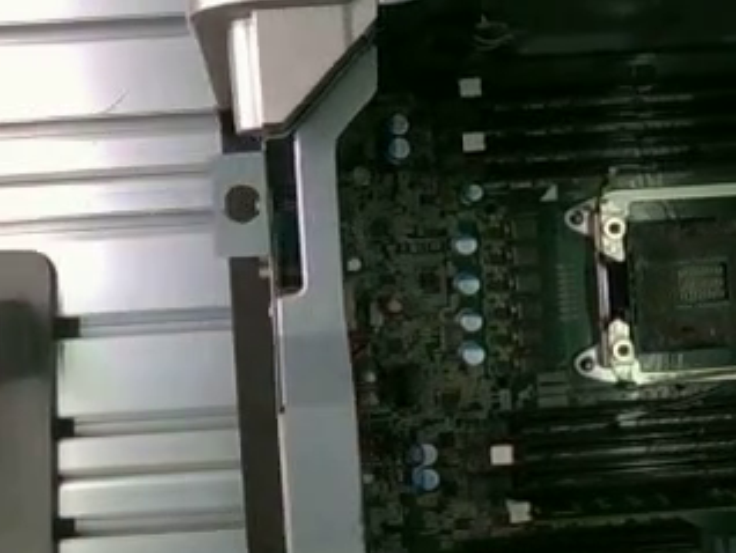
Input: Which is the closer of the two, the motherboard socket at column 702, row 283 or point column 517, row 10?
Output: Point column 517, row 10
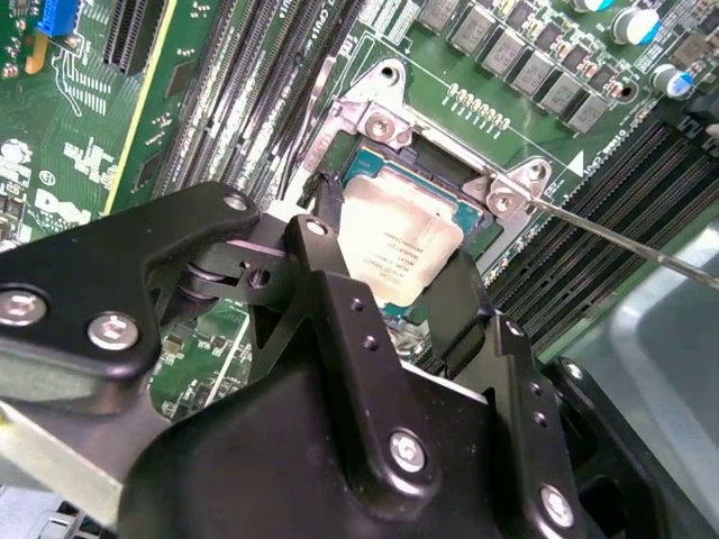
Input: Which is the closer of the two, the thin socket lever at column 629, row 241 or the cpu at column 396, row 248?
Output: The thin socket lever
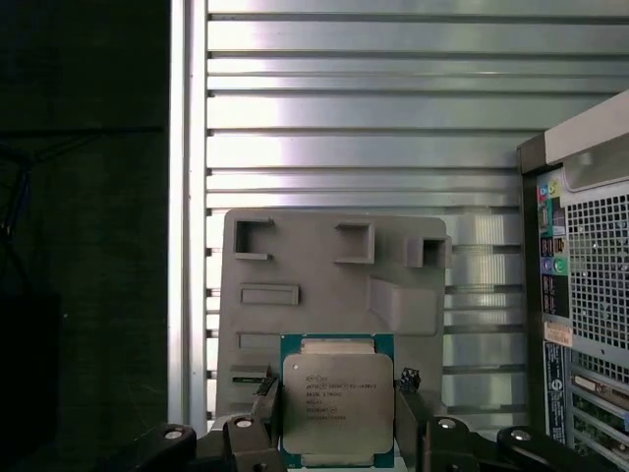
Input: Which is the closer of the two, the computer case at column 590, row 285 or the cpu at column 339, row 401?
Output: The cpu
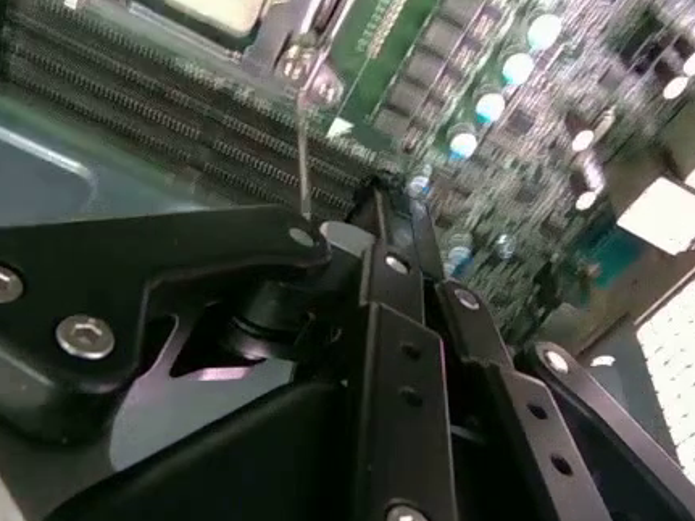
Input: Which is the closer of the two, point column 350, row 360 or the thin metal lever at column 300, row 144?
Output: Point column 350, row 360
